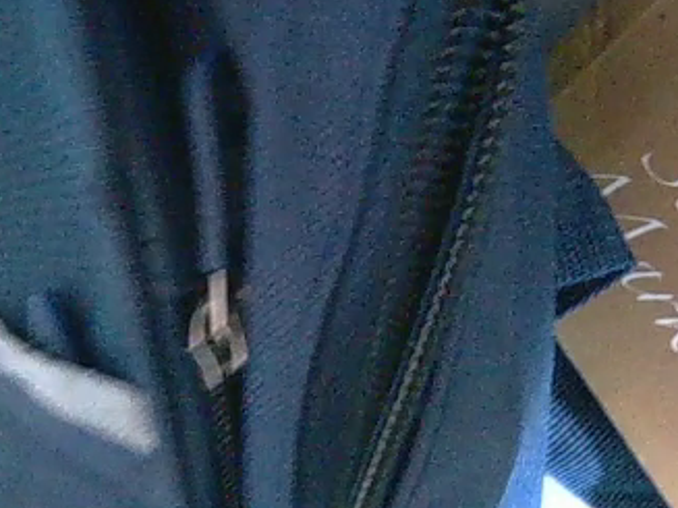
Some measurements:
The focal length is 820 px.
Input: Which is nearer to us in this shot, the point at (614,330) or the point at (341,266)?
Output: The point at (341,266)
Input: Report the depth value at the point at (461,243).
Output: 10.1 centimetres
Input: What's the depth to the point at (328,486)?
Output: 11.3 centimetres
Input: Guess how far the point at (575,330) is from the lens.
Output: 17.4 centimetres
